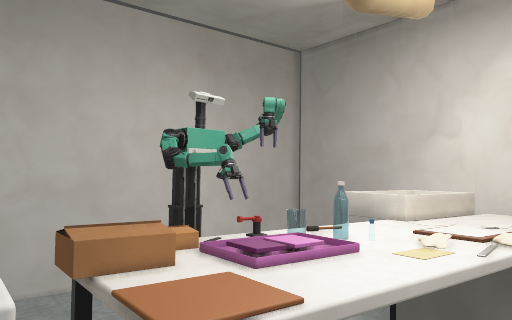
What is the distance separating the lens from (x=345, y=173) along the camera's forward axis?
15.150 ft

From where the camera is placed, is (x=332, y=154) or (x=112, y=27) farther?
(x=332, y=154)

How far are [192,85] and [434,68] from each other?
244.6 centimetres

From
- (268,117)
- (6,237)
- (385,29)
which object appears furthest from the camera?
(385,29)

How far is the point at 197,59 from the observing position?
4.462 meters

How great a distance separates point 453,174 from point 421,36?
4.493ft

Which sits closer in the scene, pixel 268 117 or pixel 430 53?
pixel 268 117

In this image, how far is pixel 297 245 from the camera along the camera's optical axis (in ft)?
4.655

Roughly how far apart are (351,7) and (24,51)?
131.62 inches

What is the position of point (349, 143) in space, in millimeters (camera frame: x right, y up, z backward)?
(1057, 187, -4587)

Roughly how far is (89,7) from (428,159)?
11.411 feet

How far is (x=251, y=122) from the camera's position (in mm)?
4900

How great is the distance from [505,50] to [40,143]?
3.986 metres

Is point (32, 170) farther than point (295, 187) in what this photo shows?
No

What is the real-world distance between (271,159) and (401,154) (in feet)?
5.324

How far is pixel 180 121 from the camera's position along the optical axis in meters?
4.320

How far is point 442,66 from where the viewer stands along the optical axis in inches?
147.91

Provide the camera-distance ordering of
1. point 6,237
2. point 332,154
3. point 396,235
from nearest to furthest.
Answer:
point 396,235 < point 6,237 < point 332,154

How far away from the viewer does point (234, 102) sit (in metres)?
4.753

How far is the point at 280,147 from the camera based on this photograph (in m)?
5.176

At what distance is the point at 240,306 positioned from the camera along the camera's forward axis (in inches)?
32.60

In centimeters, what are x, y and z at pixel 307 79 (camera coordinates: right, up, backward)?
(65.4, 102.3, -515.5)

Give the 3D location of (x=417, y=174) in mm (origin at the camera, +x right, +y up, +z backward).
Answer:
(1559, -140, -3918)
